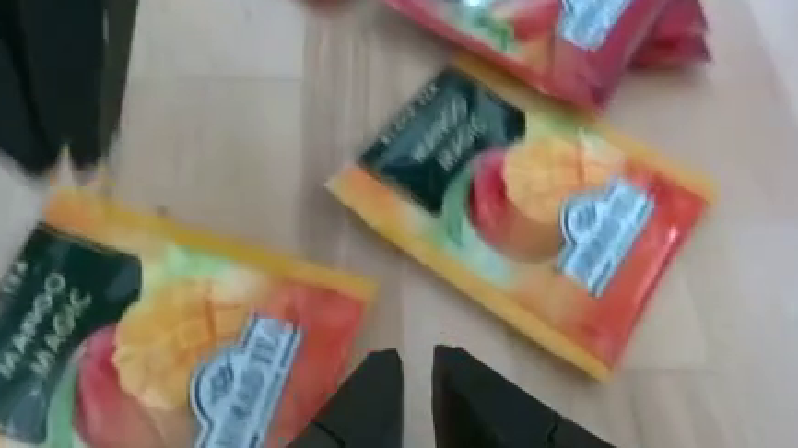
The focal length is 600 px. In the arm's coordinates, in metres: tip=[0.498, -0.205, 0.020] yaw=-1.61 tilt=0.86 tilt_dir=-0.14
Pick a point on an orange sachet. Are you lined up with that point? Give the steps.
Orange sachet: at (133, 364)
Spot straight below the gripper: (395, 391)
Error right in the image ≈ -0.055 m
Error up in the image ≈ 0.005 m
Image right, in the arm's axes = (cos(yaw), sin(yaw)) = (cos(-1.61), sin(-1.61)) = (-0.039, -0.999)
Image up, in the arm's axes = (-sin(yaw), cos(yaw)) = (0.999, -0.039)
Move = error right · image right + error up · image up = -0.055 · (-0.039, -0.999) + 0.005 · (0.999, -0.039) = (0.007, 0.055) m
Target = tip + move = (0.498, -0.205) + (0.007, 0.055) = (0.505, -0.150) m
Distance to move = √(0.007² + 0.055²) = 0.055 m
Lined up (within 0.02 m)? 0.055 ≥ 0.02, so no
